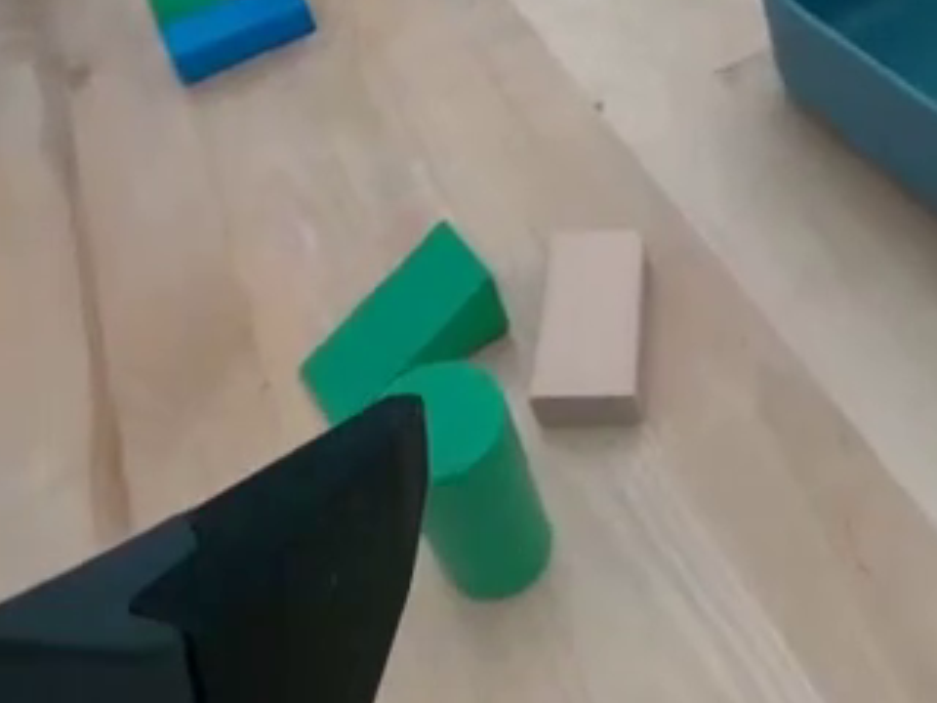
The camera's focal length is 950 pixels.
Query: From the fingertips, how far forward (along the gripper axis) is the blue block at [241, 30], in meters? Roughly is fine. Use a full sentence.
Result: Along the gripper's pointing direction, the blue block at [241, 30] lies ahead of the fingertips by 0.30 m.
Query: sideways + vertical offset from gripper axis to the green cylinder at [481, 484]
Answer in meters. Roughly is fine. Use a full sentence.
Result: The alignment correction needed for the green cylinder at [481, 484] in gripper coordinates is 0.04 m to the left and 0.06 m down.
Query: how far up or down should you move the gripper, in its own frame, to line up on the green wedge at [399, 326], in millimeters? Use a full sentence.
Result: The TCP, moving up or down in the gripper frame to center on the green wedge at [399, 326], needs to go 57 mm down.
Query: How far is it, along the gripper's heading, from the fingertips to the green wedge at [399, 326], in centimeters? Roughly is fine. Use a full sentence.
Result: Only counting the approach direction, the green wedge at [399, 326] is forward of the fingertip plane by 16 cm.
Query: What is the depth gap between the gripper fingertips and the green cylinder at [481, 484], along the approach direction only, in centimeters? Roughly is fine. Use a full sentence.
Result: The forward distance from the fingertips along the gripper's axis to the green cylinder at [481, 484] is 7 cm.
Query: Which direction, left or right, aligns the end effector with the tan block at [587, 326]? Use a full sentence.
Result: Relative to the gripper, the tan block at [587, 326] is on the left.
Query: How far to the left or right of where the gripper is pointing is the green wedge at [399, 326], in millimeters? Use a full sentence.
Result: With respect to the gripper tips, the lateral displacement of the green wedge at [399, 326] is 69 mm to the left.
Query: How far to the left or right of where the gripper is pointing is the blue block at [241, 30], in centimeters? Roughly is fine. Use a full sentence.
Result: The horizontal offset in the image from the tool tip to the blue block at [241, 30] is 16 cm to the left.
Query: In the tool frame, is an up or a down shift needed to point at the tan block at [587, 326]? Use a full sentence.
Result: In the gripper's own frame, pointing straight at the tan block at [587, 326] requires the gripper to move down.
